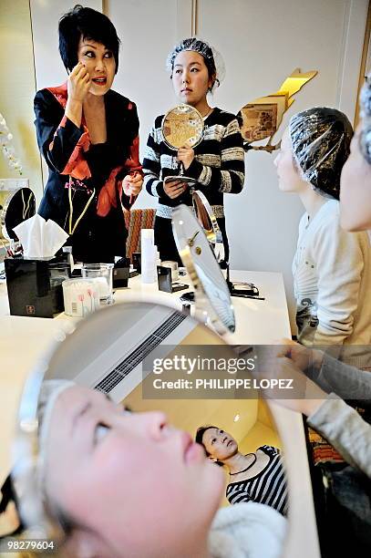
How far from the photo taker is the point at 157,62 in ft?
8.16

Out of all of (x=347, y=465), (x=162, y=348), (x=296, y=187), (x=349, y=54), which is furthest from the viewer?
(x=349, y=54)

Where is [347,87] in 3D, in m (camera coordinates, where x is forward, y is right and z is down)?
(2.41, 1.01, -1.19)

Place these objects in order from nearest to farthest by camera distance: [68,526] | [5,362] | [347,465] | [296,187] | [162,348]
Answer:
1. [68,526]
2. [162,348]
3. [347,465]
4. [5,362]
5. [296,187]

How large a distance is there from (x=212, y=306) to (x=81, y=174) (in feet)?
5.24

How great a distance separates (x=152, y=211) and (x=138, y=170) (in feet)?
1.74

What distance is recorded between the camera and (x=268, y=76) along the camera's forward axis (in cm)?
249

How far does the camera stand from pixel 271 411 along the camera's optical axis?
1.28 feet

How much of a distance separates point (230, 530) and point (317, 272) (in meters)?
0.76

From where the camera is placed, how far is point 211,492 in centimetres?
29

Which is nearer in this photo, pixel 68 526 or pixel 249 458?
pixel 68 526

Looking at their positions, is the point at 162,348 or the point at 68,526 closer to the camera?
the point at 68,526

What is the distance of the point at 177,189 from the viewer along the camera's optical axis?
1740 mm

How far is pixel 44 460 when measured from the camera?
0.87ft

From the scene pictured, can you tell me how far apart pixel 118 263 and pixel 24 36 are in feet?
6.25

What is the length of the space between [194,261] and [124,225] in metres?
1.61

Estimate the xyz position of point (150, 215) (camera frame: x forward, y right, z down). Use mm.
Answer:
(2463, -221, -405)

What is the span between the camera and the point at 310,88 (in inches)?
97.9

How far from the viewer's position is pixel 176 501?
0.27 metres

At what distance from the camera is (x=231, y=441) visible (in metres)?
0.39

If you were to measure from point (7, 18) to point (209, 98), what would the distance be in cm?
153

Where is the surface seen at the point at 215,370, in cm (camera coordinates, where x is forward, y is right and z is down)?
(38, 3, 9)
